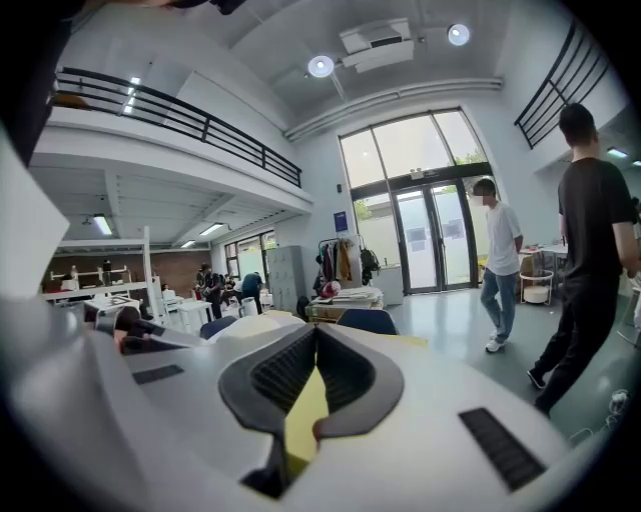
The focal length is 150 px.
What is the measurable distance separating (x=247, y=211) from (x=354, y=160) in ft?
10.186

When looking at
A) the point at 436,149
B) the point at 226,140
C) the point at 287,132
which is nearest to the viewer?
the point at 226,140

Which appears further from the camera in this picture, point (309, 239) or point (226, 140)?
point (309, 239)

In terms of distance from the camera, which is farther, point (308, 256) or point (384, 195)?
point (308, 256)

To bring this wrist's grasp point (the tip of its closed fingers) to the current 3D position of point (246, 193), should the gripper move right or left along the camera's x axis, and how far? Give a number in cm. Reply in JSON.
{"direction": "left", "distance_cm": 120.4}

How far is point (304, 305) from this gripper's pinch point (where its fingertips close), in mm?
2923

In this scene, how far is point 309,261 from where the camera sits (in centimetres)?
392.7

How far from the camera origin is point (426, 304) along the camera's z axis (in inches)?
94.64

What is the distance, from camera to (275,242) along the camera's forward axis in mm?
4450

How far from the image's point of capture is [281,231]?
14.213 ft

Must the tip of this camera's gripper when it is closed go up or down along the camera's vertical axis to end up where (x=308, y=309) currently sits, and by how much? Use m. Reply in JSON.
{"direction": "down", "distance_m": 0.964}

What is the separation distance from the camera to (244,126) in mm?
2493

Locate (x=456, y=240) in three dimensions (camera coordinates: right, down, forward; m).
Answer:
(2.927, -0.257, 2.605)

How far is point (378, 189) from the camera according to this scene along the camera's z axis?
3.329 metres

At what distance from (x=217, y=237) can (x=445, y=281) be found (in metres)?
7.668

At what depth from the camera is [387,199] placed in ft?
10.762

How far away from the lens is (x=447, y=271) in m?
2.706

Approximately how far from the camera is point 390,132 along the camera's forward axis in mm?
3082

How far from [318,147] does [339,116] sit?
38.72 inches

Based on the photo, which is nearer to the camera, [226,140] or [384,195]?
[226,140]

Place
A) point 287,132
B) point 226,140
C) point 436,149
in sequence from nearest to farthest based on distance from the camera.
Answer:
point 226,140, point 436,149, point 287,132

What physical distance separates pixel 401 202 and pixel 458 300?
236.1 centimetres

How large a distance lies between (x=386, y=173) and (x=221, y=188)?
3430 mm

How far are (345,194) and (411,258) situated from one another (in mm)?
2120

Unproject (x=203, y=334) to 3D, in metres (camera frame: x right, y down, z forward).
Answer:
(-0.807, 0.572, 0.823)

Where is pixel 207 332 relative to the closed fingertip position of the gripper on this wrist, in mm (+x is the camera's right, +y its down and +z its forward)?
(-767, 501, 726)

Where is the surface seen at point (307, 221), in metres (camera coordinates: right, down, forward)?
(-0.316, -0.814, 3.914)
